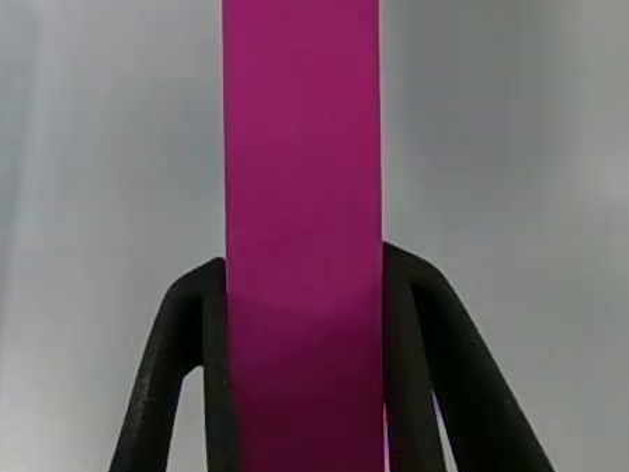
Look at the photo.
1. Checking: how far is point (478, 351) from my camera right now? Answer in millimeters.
It's 113 mm away.
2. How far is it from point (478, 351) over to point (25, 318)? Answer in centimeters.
I'd say 8.2 cm.
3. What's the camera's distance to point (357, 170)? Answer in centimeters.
I'd estimate 12.2 cm.
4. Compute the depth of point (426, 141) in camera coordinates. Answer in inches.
About 6.2 in from the camera.
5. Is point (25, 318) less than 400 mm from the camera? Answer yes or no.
yes
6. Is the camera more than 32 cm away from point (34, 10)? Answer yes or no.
no
